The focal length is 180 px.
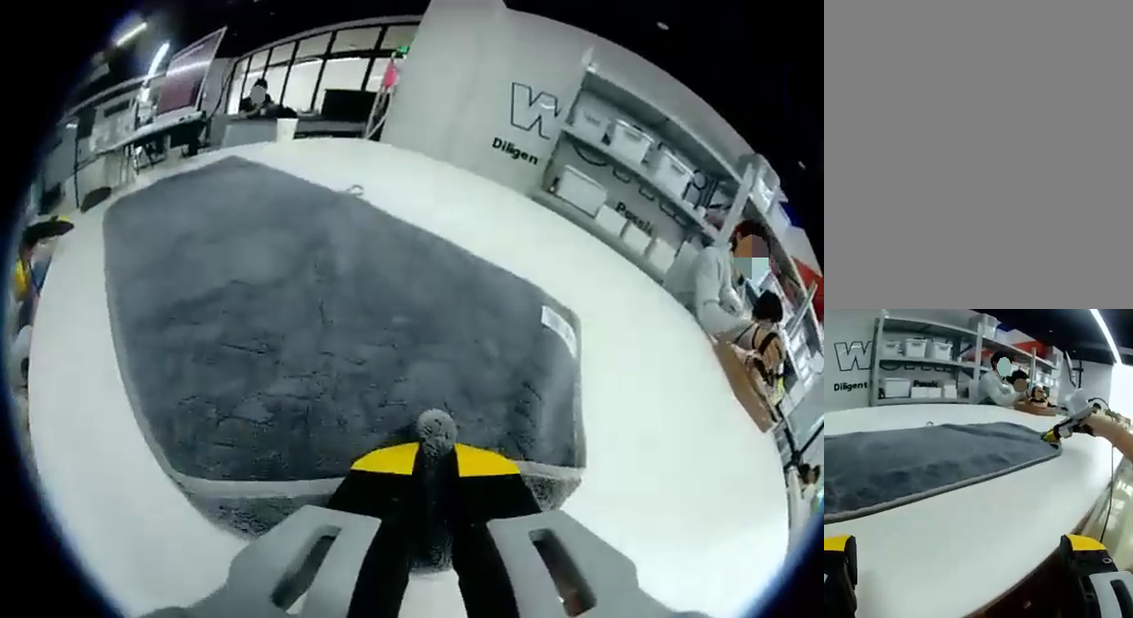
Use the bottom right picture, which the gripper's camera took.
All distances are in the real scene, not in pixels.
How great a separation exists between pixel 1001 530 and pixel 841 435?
0.42m

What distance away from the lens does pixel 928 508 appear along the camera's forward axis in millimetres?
201

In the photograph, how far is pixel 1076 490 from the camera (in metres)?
0.28

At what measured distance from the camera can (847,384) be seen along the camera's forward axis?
1.92 metres

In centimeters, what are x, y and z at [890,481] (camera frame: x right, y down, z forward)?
(-12.0, 2.5, 22.6)

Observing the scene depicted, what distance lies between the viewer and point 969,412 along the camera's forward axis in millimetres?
1010

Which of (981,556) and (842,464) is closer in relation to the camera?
(981,556)

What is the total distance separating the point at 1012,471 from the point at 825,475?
1.042ft

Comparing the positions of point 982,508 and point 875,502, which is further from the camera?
point 982,508

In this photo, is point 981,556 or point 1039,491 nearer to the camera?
point 981,556

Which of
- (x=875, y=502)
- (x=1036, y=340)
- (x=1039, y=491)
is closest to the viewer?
(x=875, y=502)

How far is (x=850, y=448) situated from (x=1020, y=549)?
1.138ft

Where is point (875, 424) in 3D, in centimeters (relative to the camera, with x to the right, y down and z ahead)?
(-34.4, -13.0, 53.2)

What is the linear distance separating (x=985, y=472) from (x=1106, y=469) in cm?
35.5

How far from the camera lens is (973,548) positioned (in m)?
0.16

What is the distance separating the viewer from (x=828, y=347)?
146.3 cm

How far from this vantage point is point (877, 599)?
88 millimetres

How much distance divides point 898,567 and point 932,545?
1.52 inches

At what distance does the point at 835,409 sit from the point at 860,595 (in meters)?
2.82

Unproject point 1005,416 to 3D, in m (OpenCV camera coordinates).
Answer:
(0.153, -0.264, 0.998)

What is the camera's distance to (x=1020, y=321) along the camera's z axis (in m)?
3.17

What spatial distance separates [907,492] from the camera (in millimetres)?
213

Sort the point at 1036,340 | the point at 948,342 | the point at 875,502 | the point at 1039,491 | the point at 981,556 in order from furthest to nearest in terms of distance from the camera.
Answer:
the point at 1036,340 → the point at 948,342 → the point at 1039,491 → the point at 875,502 → the point at 981,556
